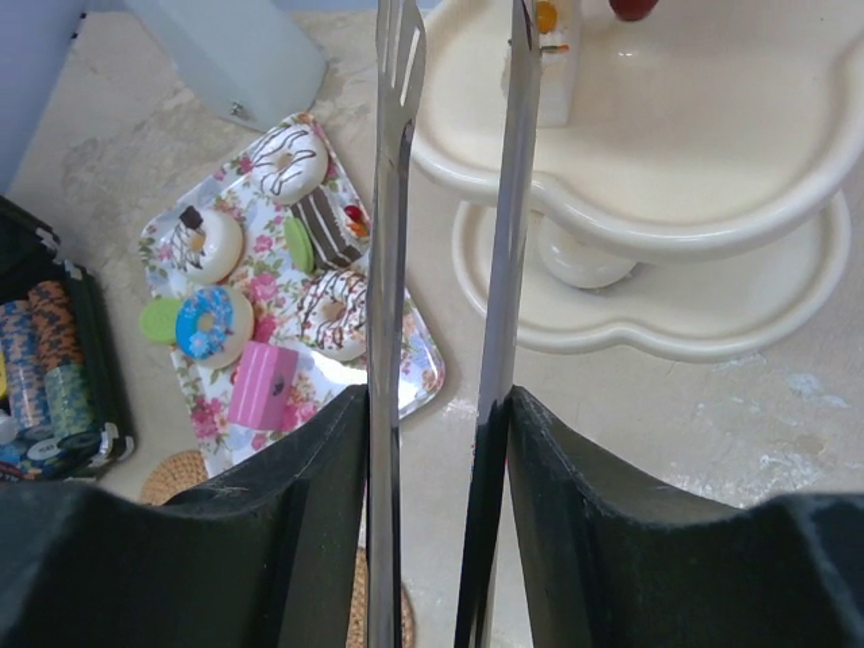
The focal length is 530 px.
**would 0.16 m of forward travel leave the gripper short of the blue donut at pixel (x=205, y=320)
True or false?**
true

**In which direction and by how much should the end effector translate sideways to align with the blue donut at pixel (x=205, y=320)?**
left: 0.195 m

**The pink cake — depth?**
0.406 m

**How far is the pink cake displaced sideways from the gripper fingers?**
left: 0.135 m

